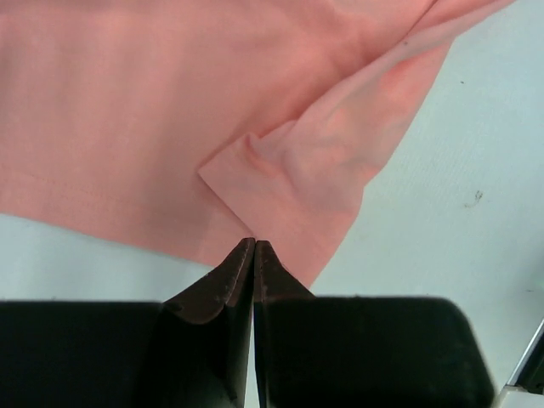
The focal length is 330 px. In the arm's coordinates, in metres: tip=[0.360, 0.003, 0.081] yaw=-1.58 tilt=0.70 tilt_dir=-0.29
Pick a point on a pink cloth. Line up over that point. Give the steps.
Pink cloth: at (182, 127)
Where the gripper would land: (237, 217)
Error right in the image ~ -0.030 m
Error up in the image ~ 0.054 m
Image right, in the arm's axes = (cos(yaw), sin(yaw)) = (cos(-1.58), sin(-1.58)) = (-0.009, -1.000)
Image up, in the arm's axes = (-sin(yaw), cos(yaw)) = (1.000, -0.009)
Move = error right * image right + error up * image up = -0.030 * (-0.009, -1.000) + 0.054 * (1.000, -0.009) = (0.054, 0.030) m
New position = tip + move = (0.360, 0.003) + (0.054, 0.030) = (0.414, 0.033) m
Distance to move = sqrt(0.054**2 + 0.030**2) = 0.062 m
Lined up before moving (within 0.02 m)? 0.062 >= 0.02, so no
